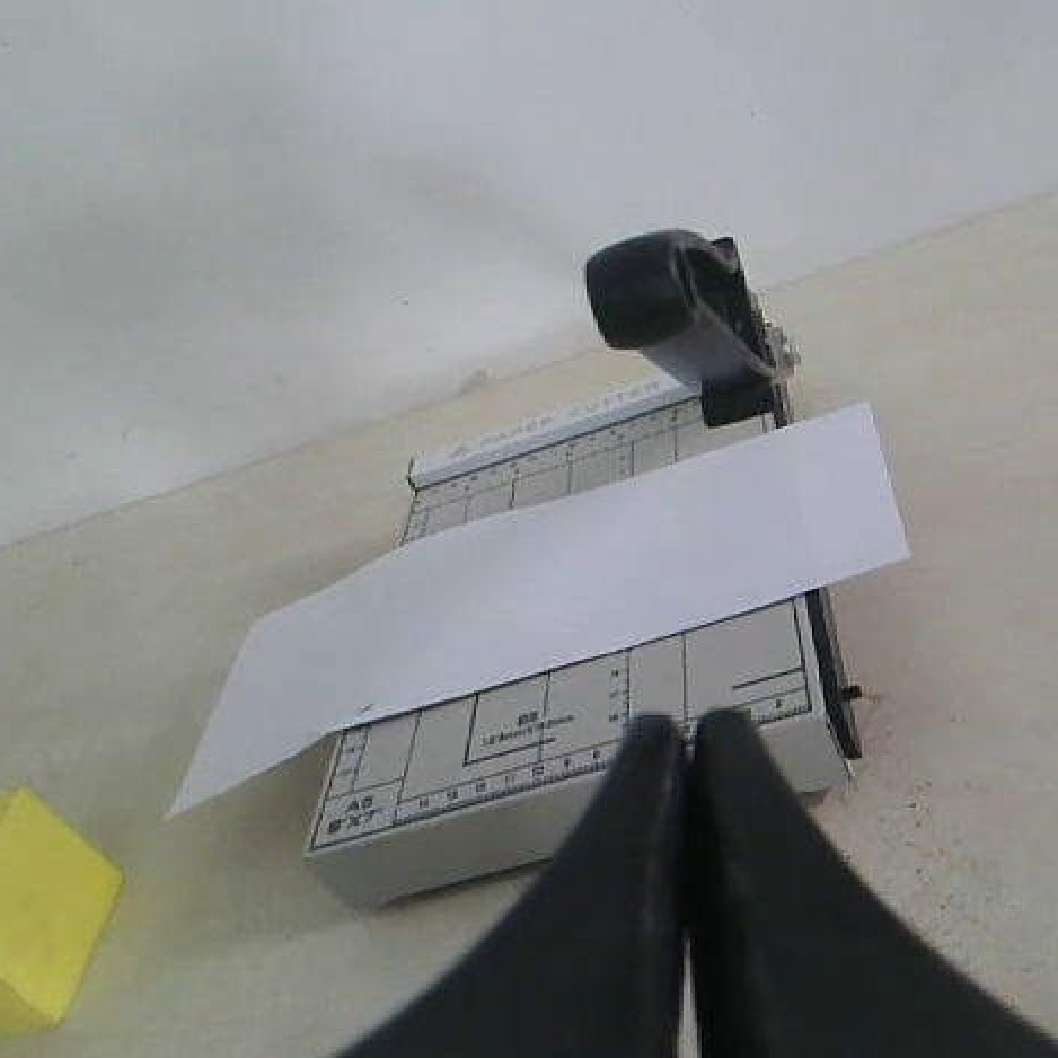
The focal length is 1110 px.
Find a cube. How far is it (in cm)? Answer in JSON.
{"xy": [48, 892], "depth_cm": 40.3}
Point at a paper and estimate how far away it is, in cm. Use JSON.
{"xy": [499, 598], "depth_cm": 43.0}
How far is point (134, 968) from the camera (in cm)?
40.3
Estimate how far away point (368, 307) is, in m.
0.632
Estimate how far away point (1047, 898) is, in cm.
30.1
